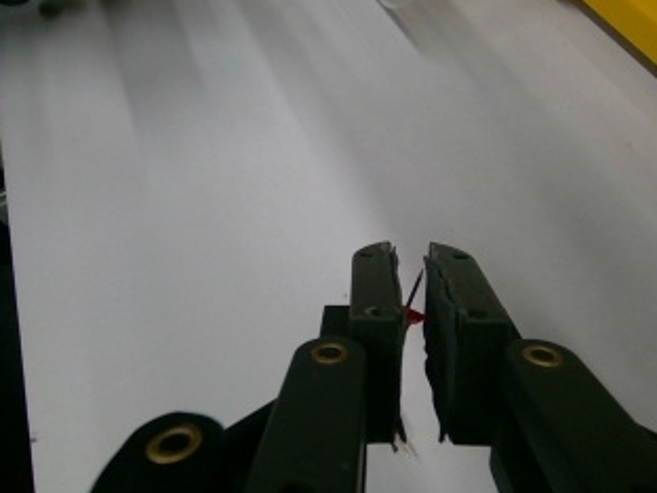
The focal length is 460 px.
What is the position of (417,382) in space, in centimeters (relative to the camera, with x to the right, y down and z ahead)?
(3.1, 4.6, 15.3)

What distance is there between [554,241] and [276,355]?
11.1 centimetres

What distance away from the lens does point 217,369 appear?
17.7 centimetres

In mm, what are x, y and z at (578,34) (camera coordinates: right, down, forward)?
(112, -95, 196)

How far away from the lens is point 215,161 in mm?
220

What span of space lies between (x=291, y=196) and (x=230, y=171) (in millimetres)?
35

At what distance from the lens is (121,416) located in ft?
0.590

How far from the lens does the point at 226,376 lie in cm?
17.5

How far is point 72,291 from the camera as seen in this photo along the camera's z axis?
0.688ft

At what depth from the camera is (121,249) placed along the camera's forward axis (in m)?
0.213

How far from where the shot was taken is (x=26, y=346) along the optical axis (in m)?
0.204

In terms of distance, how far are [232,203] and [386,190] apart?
69mm

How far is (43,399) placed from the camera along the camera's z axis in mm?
191

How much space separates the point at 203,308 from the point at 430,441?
0.333 feet

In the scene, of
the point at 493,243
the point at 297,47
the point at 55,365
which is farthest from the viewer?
the point at 297,47

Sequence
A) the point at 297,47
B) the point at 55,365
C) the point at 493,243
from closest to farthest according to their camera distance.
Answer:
the point at 493,243, the point at 55,365, the point at 297,47

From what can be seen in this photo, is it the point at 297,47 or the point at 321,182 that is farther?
the point at 297,47

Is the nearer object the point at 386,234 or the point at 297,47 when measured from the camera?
the point at 386,234

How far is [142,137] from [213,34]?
7.3cm

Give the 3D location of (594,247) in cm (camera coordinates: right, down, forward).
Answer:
(9.6, 0.0, 15.7)

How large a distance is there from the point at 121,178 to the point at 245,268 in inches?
3.50

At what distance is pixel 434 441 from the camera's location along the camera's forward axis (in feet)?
0.478
